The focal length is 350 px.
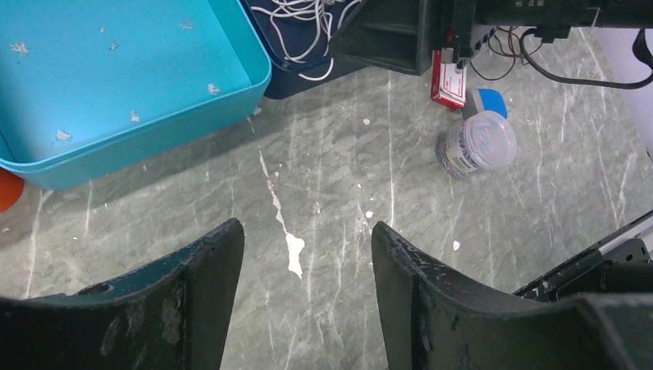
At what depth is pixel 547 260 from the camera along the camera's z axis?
0.417 metres

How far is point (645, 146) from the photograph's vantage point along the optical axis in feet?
1.955

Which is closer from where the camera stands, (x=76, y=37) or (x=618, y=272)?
(x=76, y=37)

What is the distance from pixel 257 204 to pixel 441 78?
250mm

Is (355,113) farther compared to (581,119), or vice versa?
(581,119)

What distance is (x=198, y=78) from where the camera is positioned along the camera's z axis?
0.299m

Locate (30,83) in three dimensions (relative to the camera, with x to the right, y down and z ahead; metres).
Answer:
(-0.216, -0.074, 0.250)

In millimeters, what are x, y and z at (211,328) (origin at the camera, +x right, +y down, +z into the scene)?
(-35, 43, 105)

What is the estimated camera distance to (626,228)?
1.607 ft

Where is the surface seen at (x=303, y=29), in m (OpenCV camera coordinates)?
(-0.023, -0.155, 0.349)

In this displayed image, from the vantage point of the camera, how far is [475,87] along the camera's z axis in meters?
0.431

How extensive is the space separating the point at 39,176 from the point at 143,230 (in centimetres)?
7.5

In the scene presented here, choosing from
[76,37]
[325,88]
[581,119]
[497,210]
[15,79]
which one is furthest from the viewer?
[581,119]

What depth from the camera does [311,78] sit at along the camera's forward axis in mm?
312

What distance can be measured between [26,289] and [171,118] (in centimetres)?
14.8

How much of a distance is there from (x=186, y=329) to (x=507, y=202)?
0.409 meters

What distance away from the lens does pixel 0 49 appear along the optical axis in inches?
9.72

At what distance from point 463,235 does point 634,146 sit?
38.5 centimetres

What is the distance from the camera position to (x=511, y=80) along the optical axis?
46.1 cm

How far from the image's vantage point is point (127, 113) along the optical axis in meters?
0.271

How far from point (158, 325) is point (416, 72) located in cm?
19.3

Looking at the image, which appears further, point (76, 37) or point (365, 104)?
point (365, 104)

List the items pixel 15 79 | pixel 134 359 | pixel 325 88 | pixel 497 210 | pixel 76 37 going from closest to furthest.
pixel 134 359 < pixel 15 79 < pixel 76 37 < pixel 325 88 < pixel 497 210
